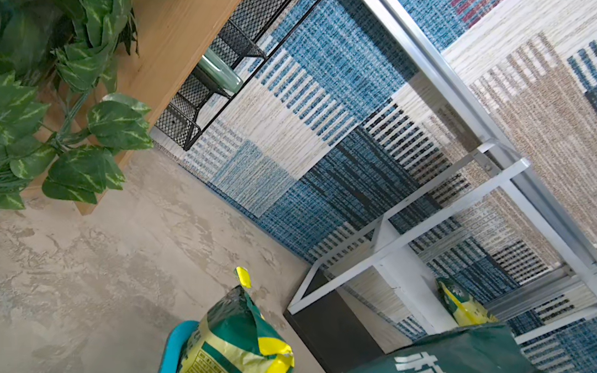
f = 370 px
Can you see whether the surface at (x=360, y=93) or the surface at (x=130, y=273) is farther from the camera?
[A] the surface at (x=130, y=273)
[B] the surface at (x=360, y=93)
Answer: B
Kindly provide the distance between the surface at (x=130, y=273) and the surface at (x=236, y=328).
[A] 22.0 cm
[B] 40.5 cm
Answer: A
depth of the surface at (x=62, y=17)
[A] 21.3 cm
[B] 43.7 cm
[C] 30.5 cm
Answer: A
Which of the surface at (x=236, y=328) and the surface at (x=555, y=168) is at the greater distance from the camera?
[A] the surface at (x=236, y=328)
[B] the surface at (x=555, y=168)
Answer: B
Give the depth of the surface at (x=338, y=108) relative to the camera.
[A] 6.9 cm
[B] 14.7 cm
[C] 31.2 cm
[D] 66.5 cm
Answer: D
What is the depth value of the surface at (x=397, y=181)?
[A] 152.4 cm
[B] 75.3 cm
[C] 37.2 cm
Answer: B
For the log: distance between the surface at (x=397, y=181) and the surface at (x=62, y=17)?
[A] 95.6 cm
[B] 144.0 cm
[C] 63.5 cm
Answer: C
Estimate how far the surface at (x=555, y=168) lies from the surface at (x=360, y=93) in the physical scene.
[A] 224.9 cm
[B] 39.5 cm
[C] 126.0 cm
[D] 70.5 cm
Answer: B
